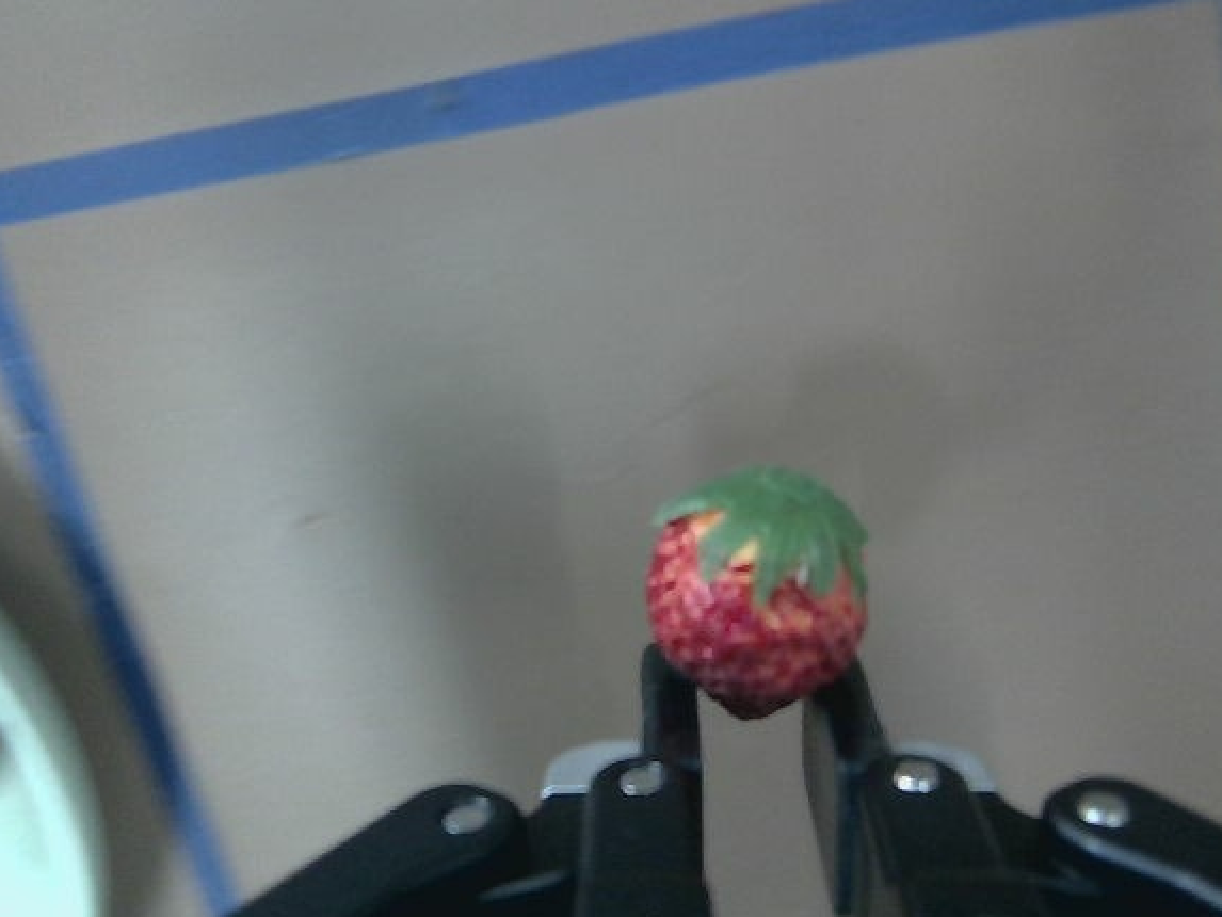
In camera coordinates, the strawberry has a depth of 5 inches.
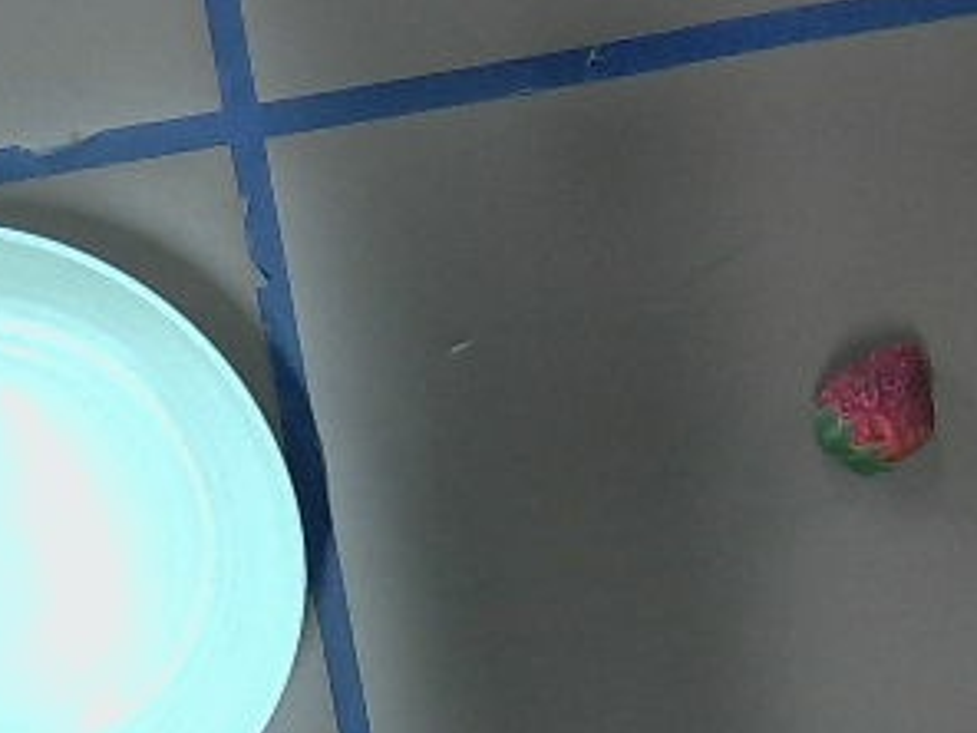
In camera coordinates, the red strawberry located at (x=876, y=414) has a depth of 17 inches.
